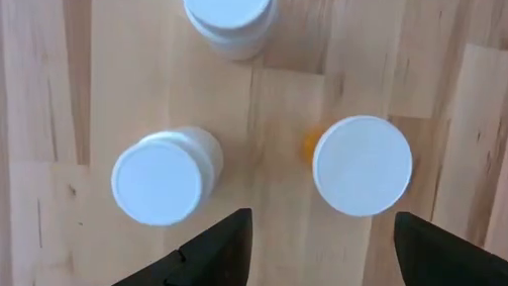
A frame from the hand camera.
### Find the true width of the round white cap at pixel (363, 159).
1.8 inches

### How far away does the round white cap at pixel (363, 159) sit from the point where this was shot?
5.7 inches

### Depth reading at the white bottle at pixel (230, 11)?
4.8 inches

